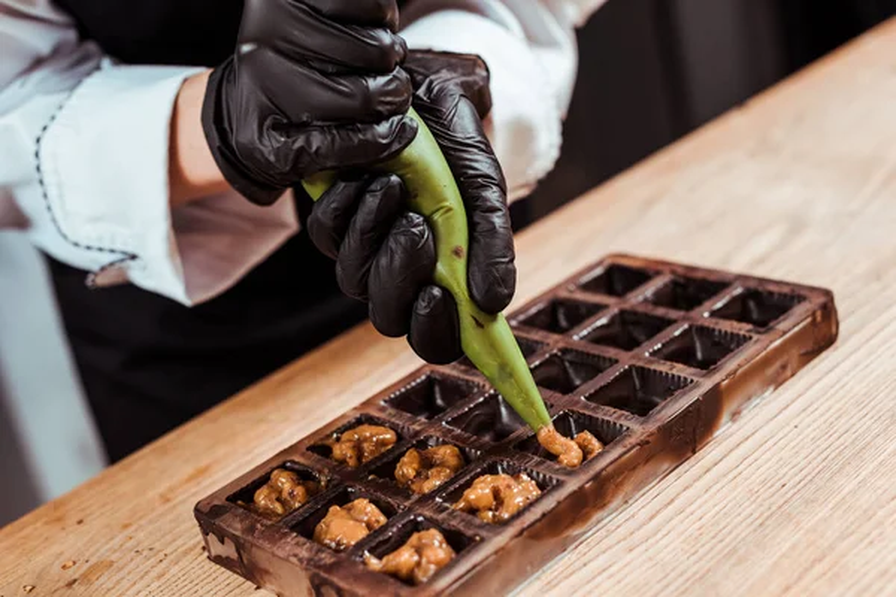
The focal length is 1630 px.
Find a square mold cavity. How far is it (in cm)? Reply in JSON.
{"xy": [498, 470], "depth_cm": 61.2}
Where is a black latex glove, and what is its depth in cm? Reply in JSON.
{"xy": [406, 238], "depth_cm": 59.0}
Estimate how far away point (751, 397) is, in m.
0.650
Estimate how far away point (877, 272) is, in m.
0.747
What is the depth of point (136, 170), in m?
0.737
